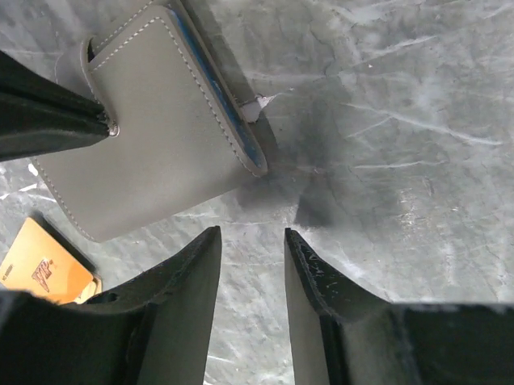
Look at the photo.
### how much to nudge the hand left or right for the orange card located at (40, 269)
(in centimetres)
left: 14.5 centimetres

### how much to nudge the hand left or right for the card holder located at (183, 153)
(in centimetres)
left: 2.9 centimetres

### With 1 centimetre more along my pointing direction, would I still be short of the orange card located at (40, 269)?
yes

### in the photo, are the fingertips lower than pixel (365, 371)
no

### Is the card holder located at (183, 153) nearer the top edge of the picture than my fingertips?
yes

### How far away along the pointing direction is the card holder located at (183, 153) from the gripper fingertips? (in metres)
approx. 0.023 metres

